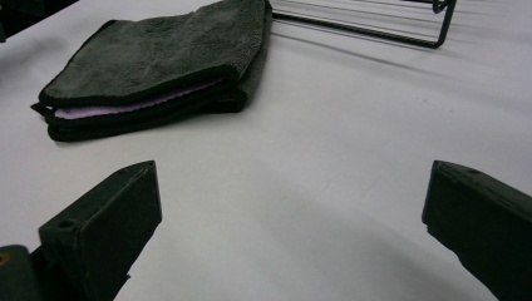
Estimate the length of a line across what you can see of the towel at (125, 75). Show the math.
Physical size ≈ 21.3 cm
Opposite edges: (41, 90), (266, 50)
Size in pixels = √((266 − 41)² + (90 − 50)²) = 229 px
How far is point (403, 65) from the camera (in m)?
0.191
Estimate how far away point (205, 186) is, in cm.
17.0
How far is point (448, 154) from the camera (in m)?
0.142
